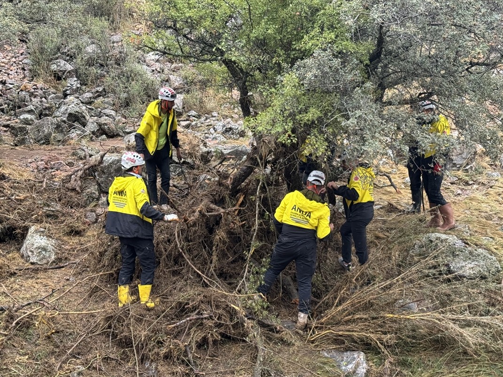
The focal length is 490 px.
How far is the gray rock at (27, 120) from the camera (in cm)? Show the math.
Edges: (17, 117), (36, 121)
True size ≈ 38.0 cm
Size in the image = sqrt((36 - 17)^2 + (121 - 117)^2) = 19 px
Distance = focal length * true size / size in the image = 490 * 38.0 / 19 = 980.0 cm
